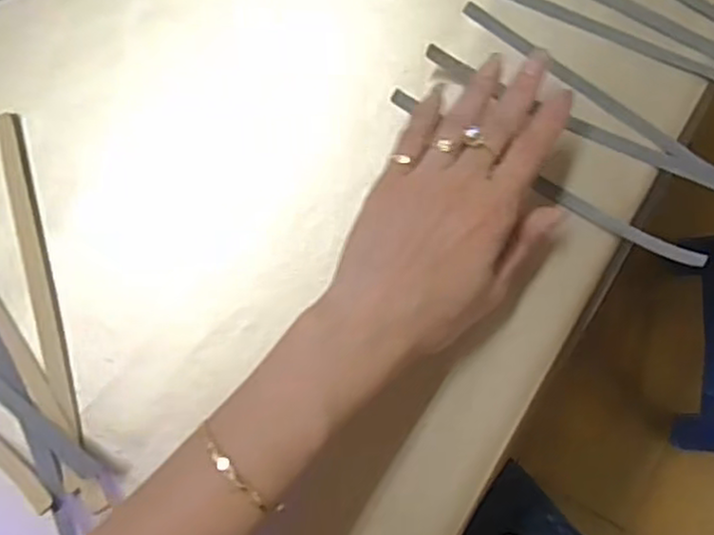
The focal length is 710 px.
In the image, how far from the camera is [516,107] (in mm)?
341

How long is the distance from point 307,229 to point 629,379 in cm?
83.0

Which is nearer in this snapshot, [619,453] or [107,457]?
[107,457]

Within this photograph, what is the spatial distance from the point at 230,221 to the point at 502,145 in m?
0.152

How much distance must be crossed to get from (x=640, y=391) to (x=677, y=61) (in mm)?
779

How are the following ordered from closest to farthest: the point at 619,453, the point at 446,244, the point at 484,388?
the point at 446,244
the point at 484,388
the point at 619,453

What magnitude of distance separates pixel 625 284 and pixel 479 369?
2.500 ft

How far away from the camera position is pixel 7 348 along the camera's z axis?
0.386 m

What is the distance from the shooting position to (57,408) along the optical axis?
14.95 inches

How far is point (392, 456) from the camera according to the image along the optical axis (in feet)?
1.203

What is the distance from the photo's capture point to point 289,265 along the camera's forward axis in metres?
0.386

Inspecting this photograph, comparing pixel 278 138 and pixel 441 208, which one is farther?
pixel 278 138

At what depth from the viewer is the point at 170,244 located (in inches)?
15.50

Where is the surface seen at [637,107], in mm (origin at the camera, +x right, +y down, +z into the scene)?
(161, -92, 384)

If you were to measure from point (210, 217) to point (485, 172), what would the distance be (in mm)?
152

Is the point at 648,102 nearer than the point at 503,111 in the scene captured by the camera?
No

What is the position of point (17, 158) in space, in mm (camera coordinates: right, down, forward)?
(-165, -54, 395)

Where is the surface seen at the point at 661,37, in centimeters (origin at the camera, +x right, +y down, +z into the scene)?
(17.6, -13.3, 38.5)

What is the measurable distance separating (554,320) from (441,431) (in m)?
0.084

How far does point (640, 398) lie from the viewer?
104.7 centimetres

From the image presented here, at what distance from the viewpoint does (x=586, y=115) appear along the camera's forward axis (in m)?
0.376

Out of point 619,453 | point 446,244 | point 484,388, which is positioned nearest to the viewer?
point 446,244

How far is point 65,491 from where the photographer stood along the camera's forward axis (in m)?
0.370
